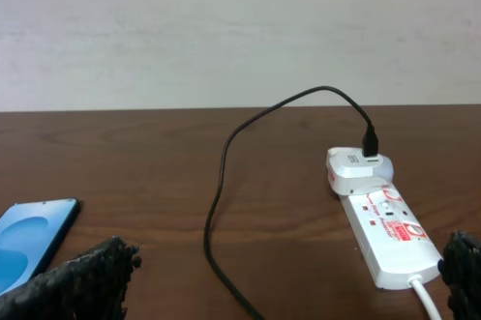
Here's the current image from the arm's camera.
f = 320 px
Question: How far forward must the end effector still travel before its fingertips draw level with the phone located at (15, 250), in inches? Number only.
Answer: 6.1

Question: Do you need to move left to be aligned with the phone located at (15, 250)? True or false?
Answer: true

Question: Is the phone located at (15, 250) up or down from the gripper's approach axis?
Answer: down

